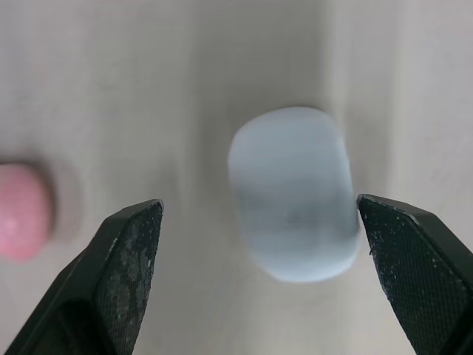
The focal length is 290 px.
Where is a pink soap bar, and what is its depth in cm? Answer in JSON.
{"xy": [25, 203], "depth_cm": 12.7}
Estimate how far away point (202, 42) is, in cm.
11.8
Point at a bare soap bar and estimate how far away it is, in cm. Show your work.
Location: (290, 177)
Endpoints: (277, 110), (311, 281)
Size in the image = sqrt((311 - 277)^2 + (281 - 110)^2) = 174 px
Real size ≈ 6.5 cm
Distance = focal length * real size / size in the image = 290 * 6.5 / 174 = 10.8 cm
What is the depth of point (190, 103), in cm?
12.5
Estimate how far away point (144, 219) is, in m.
0.083
